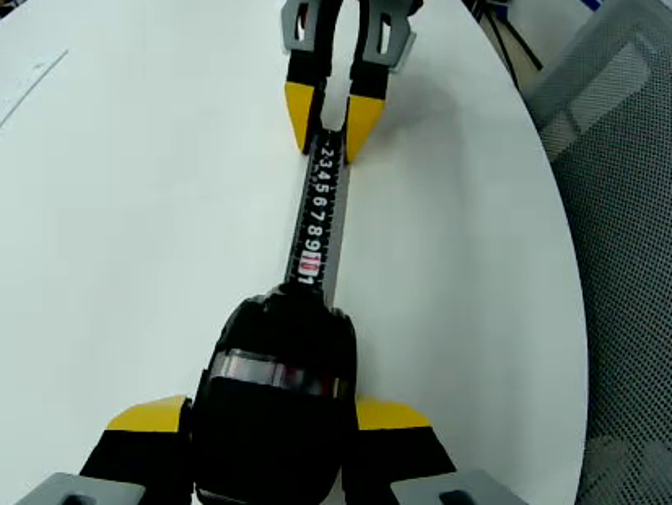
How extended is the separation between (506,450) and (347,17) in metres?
0.456

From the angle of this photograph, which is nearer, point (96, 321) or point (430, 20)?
point (96, 321)

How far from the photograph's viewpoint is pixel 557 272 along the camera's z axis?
211mm

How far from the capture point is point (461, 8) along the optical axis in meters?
0.426

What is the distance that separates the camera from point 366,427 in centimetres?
8.8

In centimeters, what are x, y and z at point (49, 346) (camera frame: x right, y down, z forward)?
(-17.2, 6.2, 15.3)

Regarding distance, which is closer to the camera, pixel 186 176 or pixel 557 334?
pixel 557 334

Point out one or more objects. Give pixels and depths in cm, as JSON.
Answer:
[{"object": "black tape measure case", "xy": [272, 396], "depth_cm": 8.1}, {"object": "blade", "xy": [316, 219], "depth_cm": 20.4}]

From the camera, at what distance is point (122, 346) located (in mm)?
162

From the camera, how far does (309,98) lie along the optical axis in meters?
0.211

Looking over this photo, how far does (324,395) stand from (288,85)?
0.194 m

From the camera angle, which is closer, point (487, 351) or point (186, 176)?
point (487, 351)

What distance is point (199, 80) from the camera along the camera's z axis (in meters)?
0.276

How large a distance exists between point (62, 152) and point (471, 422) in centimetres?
36.6

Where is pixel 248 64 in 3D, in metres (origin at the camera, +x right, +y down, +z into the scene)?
(-0.081, -0.182, 0.291)

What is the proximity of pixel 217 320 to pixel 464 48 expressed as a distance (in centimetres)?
39.9

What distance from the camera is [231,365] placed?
87 millimetres

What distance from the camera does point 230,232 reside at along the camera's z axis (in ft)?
0.665
